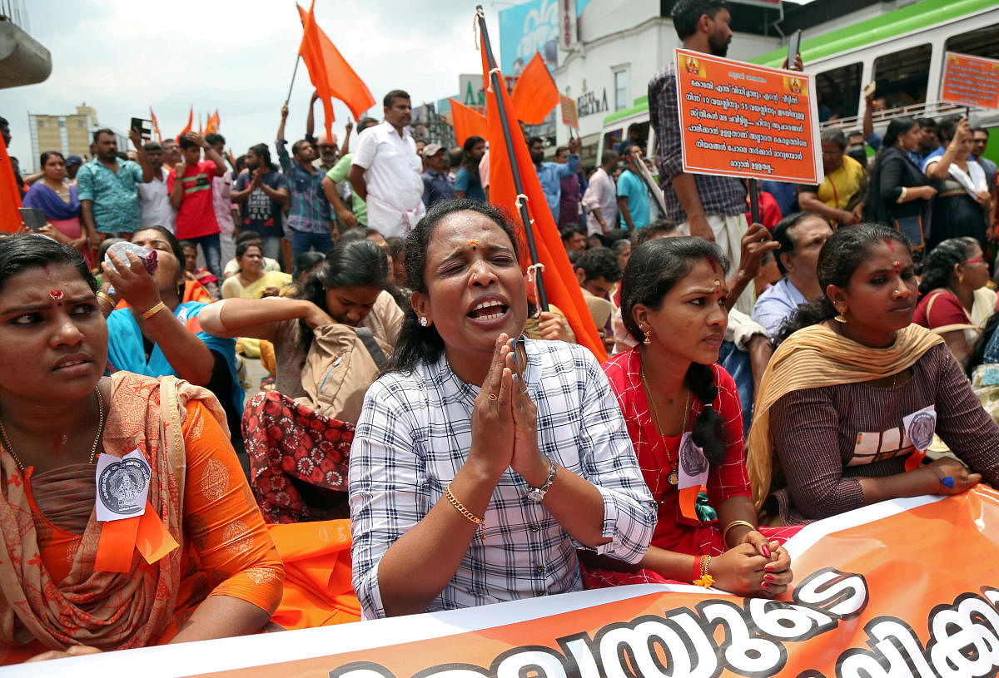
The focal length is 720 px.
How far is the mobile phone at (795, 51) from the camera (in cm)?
404.7
